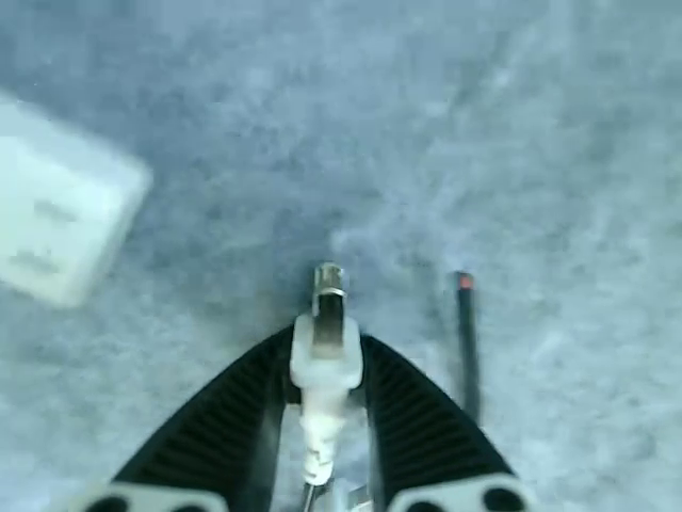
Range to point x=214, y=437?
0.088 m

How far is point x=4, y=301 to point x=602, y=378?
0.151 m

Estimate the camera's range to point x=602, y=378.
0.122 m

